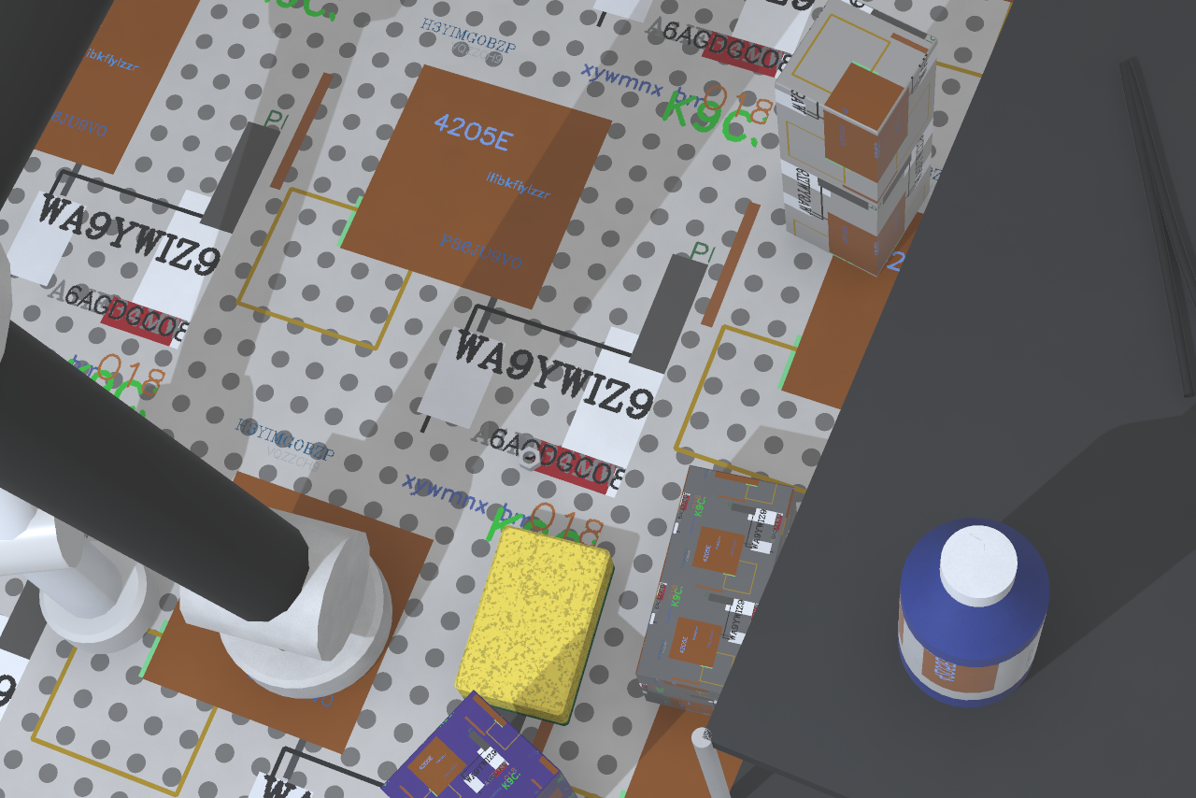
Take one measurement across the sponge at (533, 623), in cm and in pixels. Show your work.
Physical span ≈ 7.2 cm
Edge pixels: (478, 607), (592, 641)
Apparent span = √((592 - 478)² + (641 - 607)²) = 119 px
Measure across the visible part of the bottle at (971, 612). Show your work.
Physical span ≈ 5.8 cm
Edge pixels: (899, 603), (1043, 621)
Apparent span = √((1043 - 899)² + (621 - 603)²) = 145 px
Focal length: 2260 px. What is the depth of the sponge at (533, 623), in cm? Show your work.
Distance from the camera = focal length · physical span / apparent span = 2260 · 7.2 / 119 = 136.7 cm
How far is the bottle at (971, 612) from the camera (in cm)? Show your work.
Distance from the camera = focal length · physical span / apparent span = 2260 · 5.8 / 145 = 90.4 cm
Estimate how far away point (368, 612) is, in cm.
136.7
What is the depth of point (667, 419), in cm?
142.7
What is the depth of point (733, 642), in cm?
129.9
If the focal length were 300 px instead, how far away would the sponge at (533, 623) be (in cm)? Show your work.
Distance from the camera = focal length · physical span / apparent span = 300 · 7.2 / 119 = 18.2 cm
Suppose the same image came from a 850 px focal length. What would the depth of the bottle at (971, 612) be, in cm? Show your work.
Distance from the camera = focal length · physical span / apparent span = 850 · 5.8 / 145 = 34.0 cm
